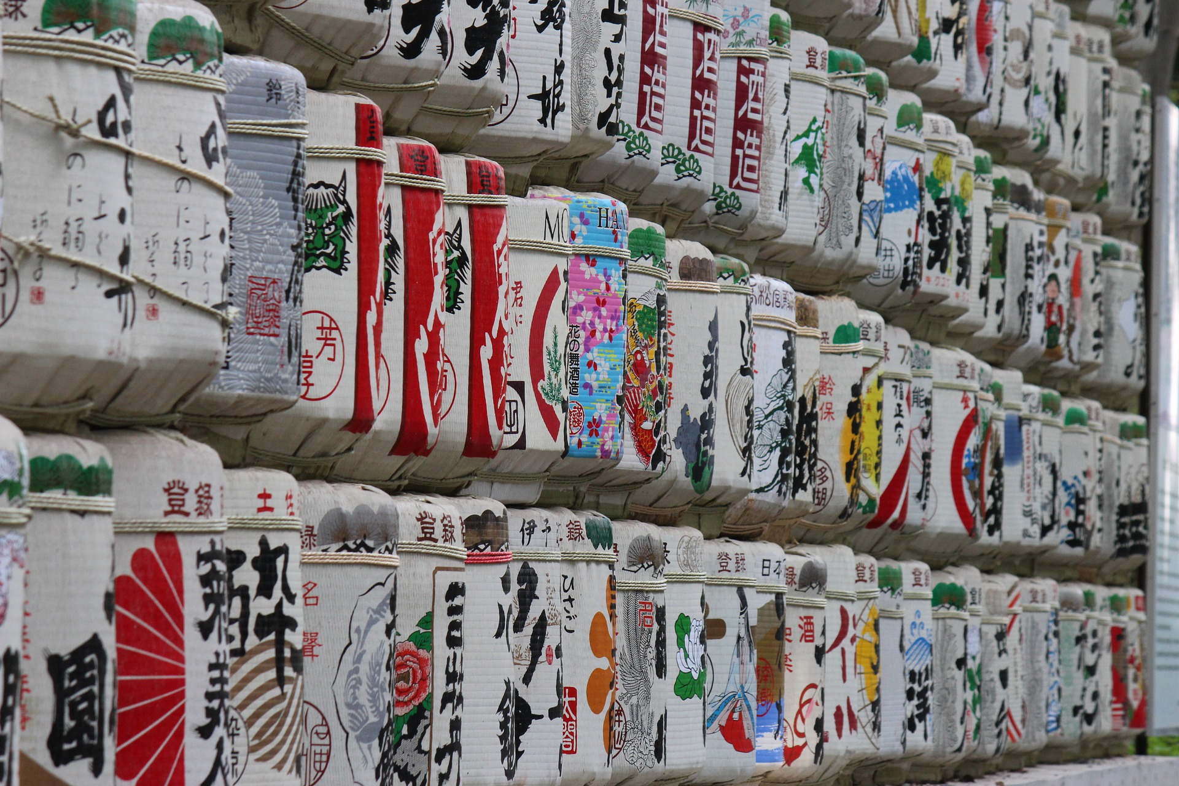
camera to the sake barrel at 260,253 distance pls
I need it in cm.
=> 394.1 cm
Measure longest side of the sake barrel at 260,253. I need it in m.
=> 0.580 m
